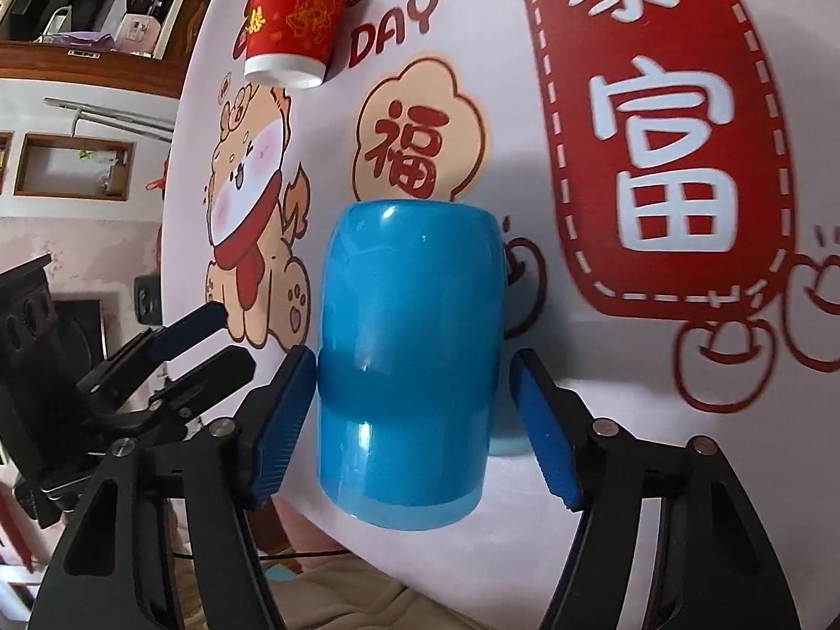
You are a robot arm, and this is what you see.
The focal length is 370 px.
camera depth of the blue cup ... 9.9 cm
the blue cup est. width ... 5.7 cm
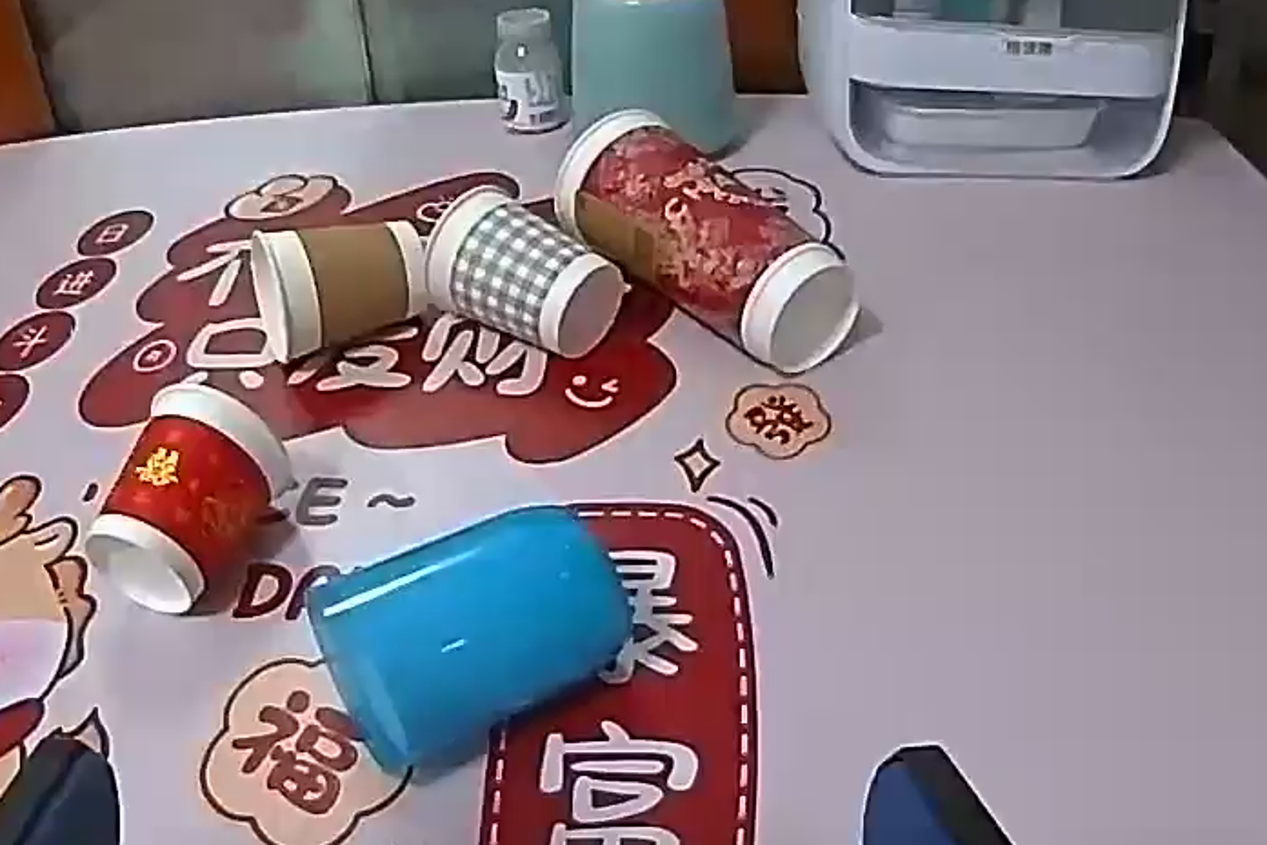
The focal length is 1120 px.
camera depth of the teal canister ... 67.1 cm
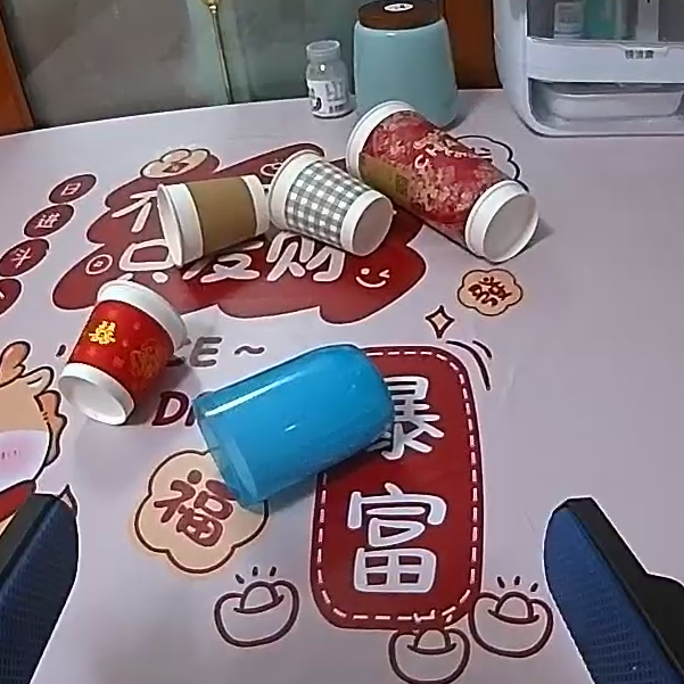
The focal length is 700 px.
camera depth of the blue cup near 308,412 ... 38.6 cm
